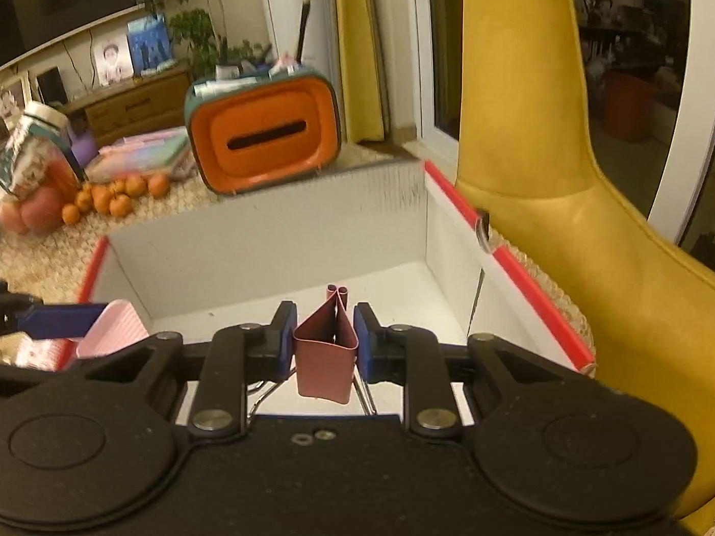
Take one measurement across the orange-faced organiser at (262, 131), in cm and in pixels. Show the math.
True size ≈ 18.7 cm
Opposite edges: (191, 141), (338, 120)
Size in pixels = √((338 − 191)² + (141 − 120)²) = 148 px
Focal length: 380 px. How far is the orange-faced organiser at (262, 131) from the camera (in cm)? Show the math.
Distance from the camera = focal length × true size ÷ size in pixels = 380 × 18.7 ÷ 148 = 48.0 cm
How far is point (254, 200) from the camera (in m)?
0.29
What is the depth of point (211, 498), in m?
0.04
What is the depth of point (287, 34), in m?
1.53
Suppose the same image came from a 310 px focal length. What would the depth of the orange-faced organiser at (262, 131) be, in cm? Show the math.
Distance from the camera = focal length × true size ÷ size in pixels = 310 × 18.7 ÷ 148 = 39.2 cm
